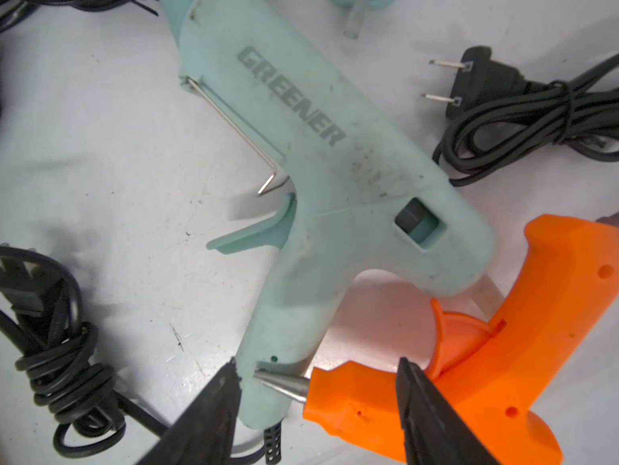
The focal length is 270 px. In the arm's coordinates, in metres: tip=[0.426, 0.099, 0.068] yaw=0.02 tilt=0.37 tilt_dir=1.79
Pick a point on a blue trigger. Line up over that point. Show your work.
Blue trigger: pixel (270, 232)
Where the gripper would land: (326, 342)
Offset right in the picture ≈ -0.025 m
Offset up in the picture ≈ 0.046 m
Picture right, in the arm's axes = (cos(yaw), sin(yaw)) = (cos(0.02), sin(0.02)) = (1.000, 0.020)
Picture up, in the arm's axes = (-sin(yaw), cos(yaw)) = (-0.020, 1.000)
Move = offset right * picture right + offset up * picture up = -0.025 * (1.000, 0.020) + 0.046 * (-0.020, 1.000) = (-0.026, 0.045) m
Goal = tip + move = (0.426, 0.099) + (-0.026, 0.045) = (0.400, 0.144) m
Distance to move = sqrt((-0.026)^2 + 0.045^2) = 0.052 m
Lined up before moving (within 0.02 m)? 0.052 >= 0.02, so no
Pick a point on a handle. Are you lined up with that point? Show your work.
Handle: pixel (307, 283)
Where the gripper would land: (326, 342)
Offset right in the picture ≈ -0.006 m
Offset up in the picture ≈ 0.027 m
Picture right, in the arm's axes = (cos(yaw), sin(yaw)) = (cos(0.02), sin(0.02)) = (1.000, 0.020)
Picture up, in the arm's axes = (-sin(yaw), cos(yaw)) = (-0.020, 1.000)
Move = offset right * picture right + offset up * picture up = -0.006 * (1.000, 0.020) + 0.027 * (-0.020, 1.000) = (-0.007, 0.027) m
Goal = tip + move = (0.426, 0.099) + (-0.007, 0.027) = (0.419, 0.126) m
Distance to move = sqrt((-0.007)^2 + 0.027^2) = 0.028 m
Lined up (within 0.02 m)? 0.028 >= 0.02, so no
